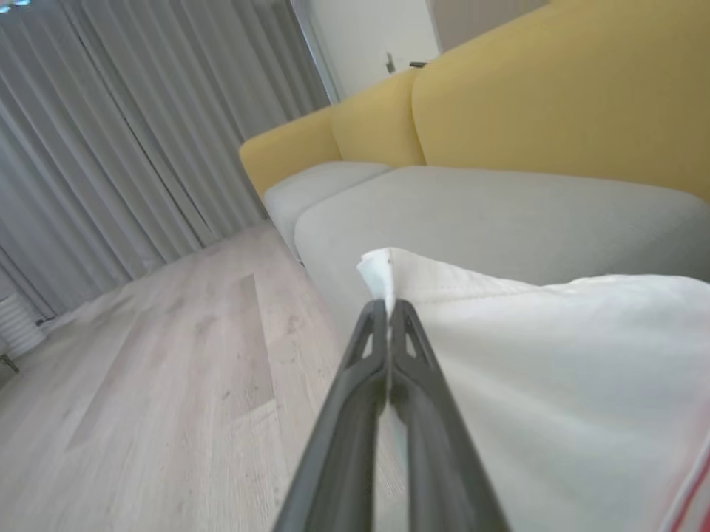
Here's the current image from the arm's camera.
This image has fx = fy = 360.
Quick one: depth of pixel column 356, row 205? Somewhere near 108.3 centimeters.
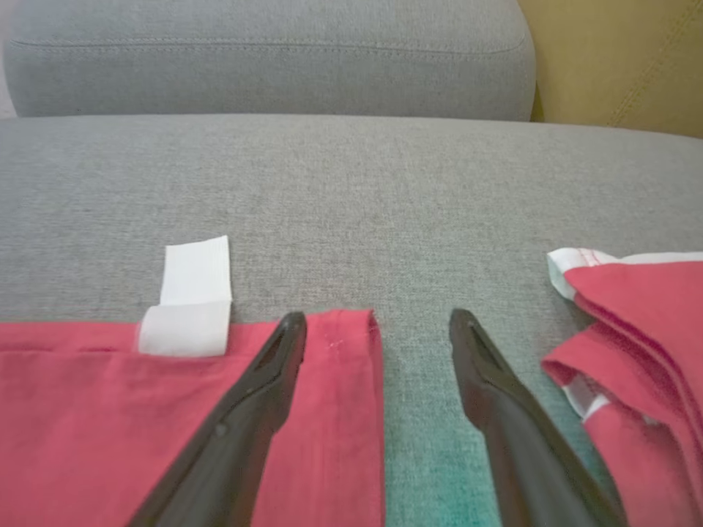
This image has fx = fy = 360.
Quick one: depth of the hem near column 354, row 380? Somewhere near 11.4 centimeters.
